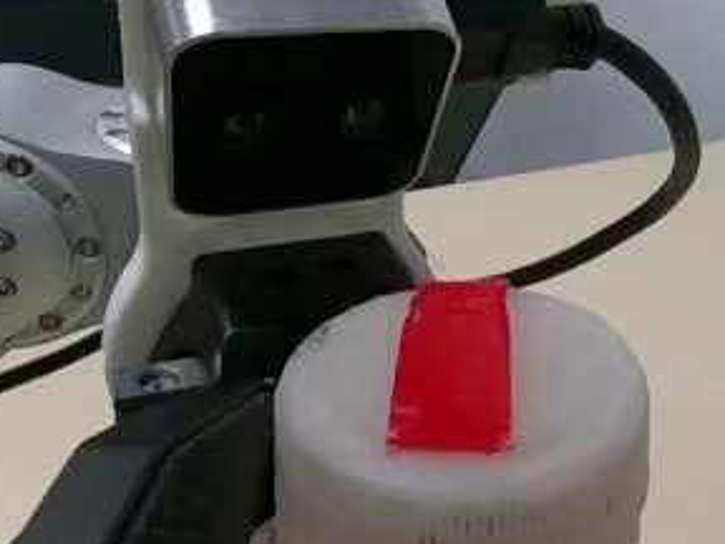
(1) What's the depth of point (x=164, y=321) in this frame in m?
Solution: About 0.179 m
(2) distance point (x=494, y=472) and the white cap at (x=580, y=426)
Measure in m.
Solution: About 0.011 m
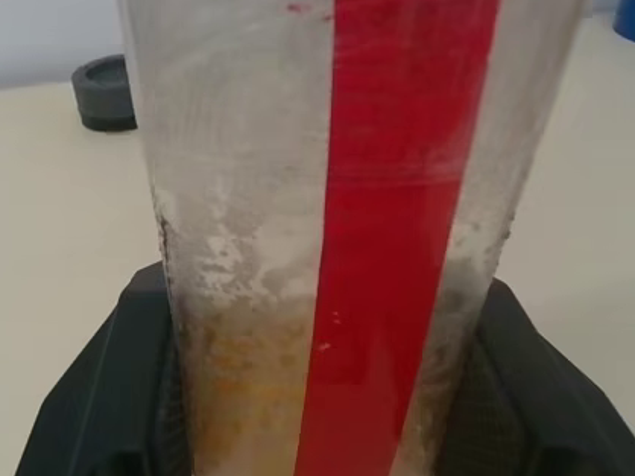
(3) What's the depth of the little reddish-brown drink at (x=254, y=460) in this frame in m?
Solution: About 0.071 m
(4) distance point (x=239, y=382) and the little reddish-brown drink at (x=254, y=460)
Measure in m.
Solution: About 0.011 m
